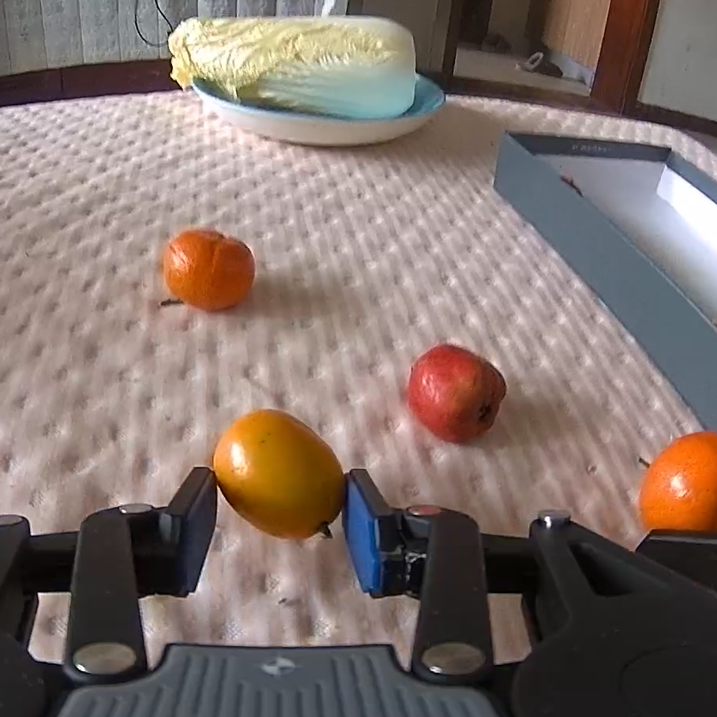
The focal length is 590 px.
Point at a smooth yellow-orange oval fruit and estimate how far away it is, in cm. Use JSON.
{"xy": [278, 471], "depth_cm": 14.2}
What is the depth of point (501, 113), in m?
0.519
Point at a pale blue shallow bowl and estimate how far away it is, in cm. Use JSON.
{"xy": [321, 125], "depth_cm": 37.9}
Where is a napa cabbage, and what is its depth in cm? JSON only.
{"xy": [294, 55], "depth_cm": 40.7}
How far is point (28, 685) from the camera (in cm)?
5.2
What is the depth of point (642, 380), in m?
0.240
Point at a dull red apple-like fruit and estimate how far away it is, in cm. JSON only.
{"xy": [456, 392], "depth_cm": 19.8}
